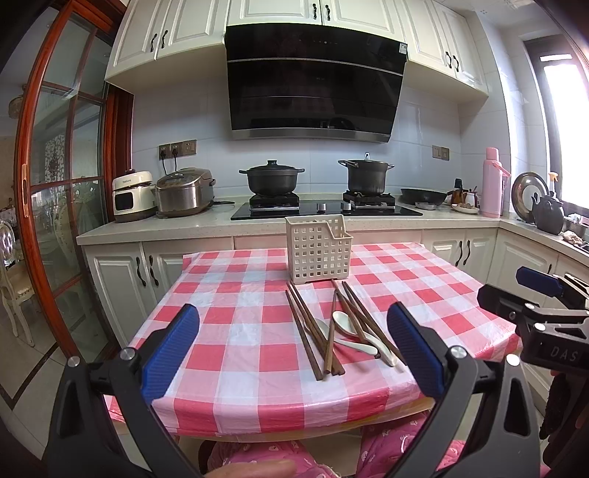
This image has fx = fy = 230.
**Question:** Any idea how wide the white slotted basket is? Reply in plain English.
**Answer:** The width of the white slotted basket is 14.9 centimeters.

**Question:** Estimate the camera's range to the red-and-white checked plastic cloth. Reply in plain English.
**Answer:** The red-and-white checked plastic cloth appears at a camera distance of 26.8 centimeters.

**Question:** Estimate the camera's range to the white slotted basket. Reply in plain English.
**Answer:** Looking through the camera, the white slotted basket is about 51.2 centimeters away.

